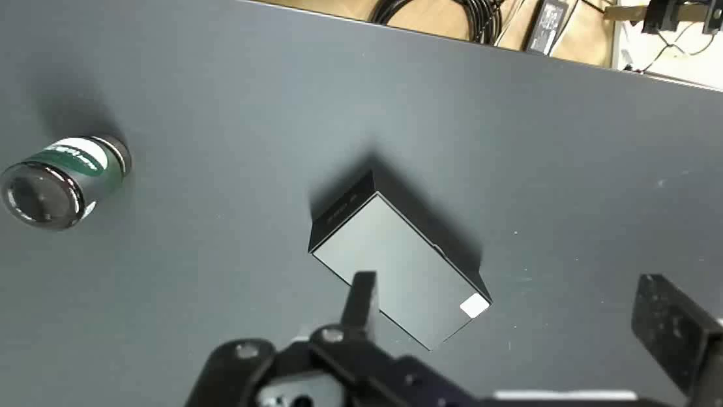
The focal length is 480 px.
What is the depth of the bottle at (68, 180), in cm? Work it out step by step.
Actual size ≈ 12.2 cm
Edges: (11, 212), (127, 149)
Size in the image = √((127 − 11)² + (212 − 149)²) = 132 px
Distance = focal length × actual size / size in the image = 480 × 12.2 / 132 = 44.4 cm
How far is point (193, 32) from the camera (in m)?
0.465
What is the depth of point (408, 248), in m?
0.521
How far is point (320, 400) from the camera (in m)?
0.115
